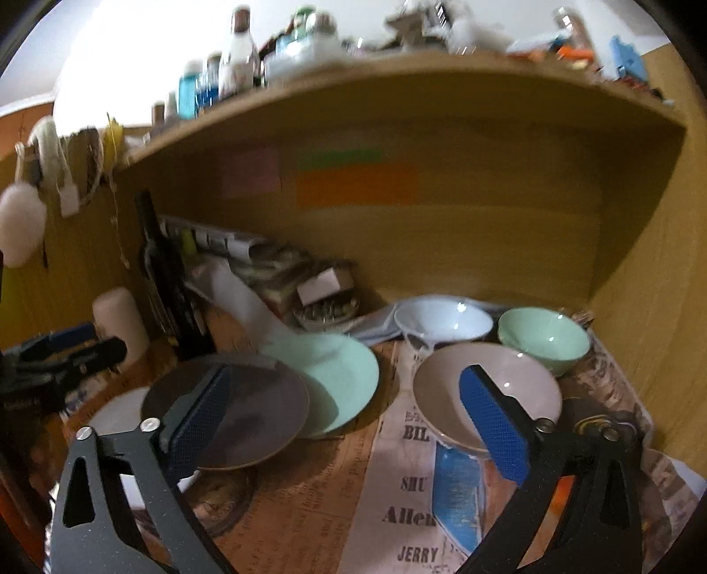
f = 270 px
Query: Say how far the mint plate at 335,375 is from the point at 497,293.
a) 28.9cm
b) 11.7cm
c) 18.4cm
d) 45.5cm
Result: a) 28.9cm
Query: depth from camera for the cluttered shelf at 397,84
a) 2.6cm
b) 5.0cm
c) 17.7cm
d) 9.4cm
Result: c) 17.7cm
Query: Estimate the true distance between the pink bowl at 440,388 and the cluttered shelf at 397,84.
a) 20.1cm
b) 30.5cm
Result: b) 30.5cm
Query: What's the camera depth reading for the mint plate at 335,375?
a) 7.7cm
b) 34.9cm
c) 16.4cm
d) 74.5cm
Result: b) 34.9cm
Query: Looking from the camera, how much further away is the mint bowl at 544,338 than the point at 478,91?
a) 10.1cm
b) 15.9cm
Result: b) 15.9cm
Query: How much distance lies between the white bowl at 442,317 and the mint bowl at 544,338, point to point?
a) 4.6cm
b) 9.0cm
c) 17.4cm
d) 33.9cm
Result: c) 17.4cm
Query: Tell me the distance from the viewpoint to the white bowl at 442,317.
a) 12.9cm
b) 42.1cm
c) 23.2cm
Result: b) 42.1cm
